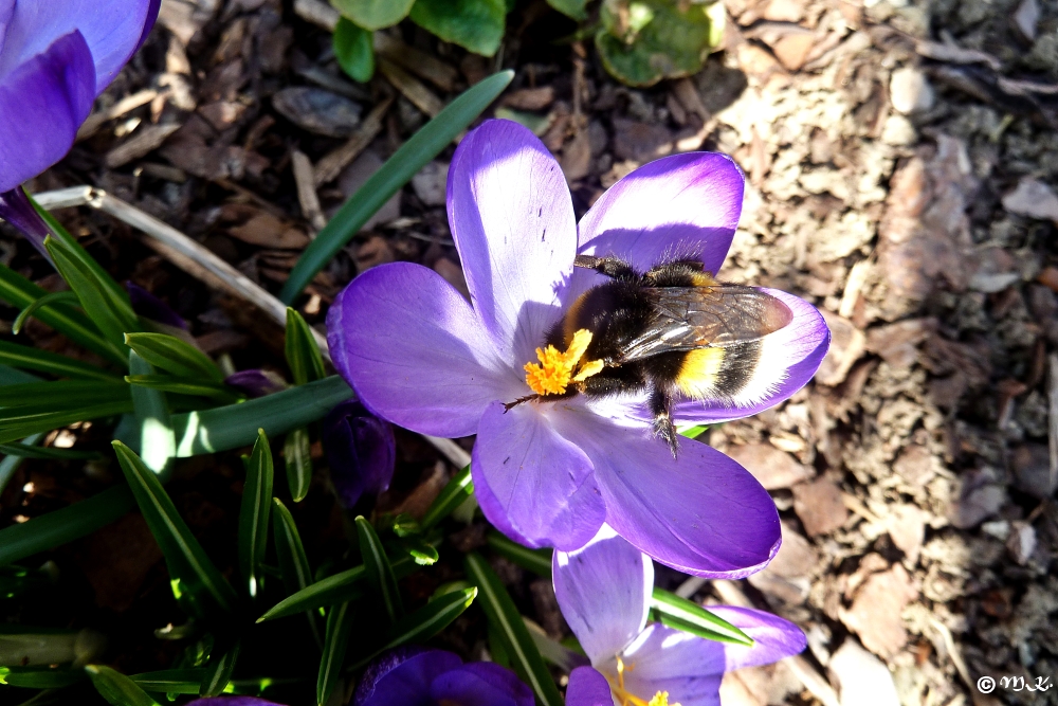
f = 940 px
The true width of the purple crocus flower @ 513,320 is 46 millimetres.
